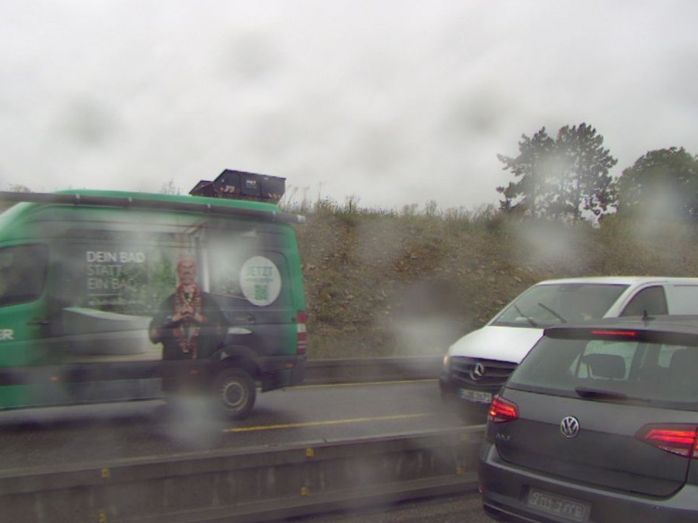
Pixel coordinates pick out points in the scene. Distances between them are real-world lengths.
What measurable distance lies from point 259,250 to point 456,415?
6.28 metres

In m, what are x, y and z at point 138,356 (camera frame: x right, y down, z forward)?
(-2.53, 1.09, 8.88)

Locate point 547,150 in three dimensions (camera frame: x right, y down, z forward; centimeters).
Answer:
(1675, -905, 6835)

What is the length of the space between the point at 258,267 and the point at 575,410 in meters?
6.72

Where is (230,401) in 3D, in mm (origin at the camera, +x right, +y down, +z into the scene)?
(-1545, 1747, 9671)

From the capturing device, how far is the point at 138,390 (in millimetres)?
8872

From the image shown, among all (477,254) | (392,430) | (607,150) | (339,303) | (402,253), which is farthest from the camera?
(607,150)

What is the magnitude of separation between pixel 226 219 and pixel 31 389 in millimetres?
3224

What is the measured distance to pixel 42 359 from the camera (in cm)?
825

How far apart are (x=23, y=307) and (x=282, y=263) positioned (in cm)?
348

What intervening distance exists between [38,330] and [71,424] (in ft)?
3.67

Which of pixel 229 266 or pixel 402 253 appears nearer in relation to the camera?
pixel 229 266

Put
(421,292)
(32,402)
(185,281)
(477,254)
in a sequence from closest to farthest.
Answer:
(32,402), (185,281), (421,292), (477,254)

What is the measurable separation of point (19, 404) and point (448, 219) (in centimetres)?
3017

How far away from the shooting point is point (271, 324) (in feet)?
32.9

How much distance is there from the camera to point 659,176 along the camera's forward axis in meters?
84.0

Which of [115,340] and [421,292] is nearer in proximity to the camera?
[115,340]

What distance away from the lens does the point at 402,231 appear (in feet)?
110

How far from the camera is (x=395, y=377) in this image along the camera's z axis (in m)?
15.5

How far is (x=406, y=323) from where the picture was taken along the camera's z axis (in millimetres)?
25616

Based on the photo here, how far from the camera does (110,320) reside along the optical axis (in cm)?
868

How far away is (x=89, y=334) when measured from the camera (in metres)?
8.50
